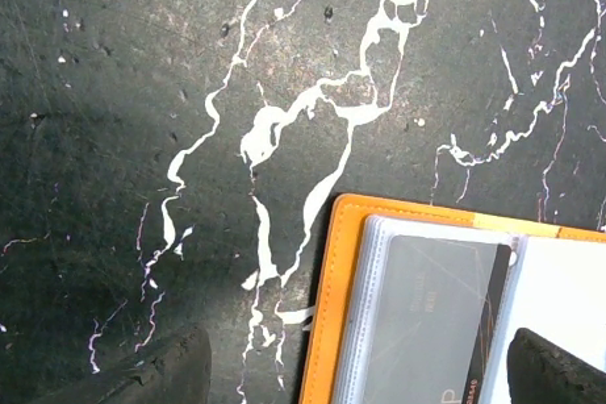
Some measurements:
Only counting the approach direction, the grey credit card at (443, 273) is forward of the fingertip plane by 5cm.
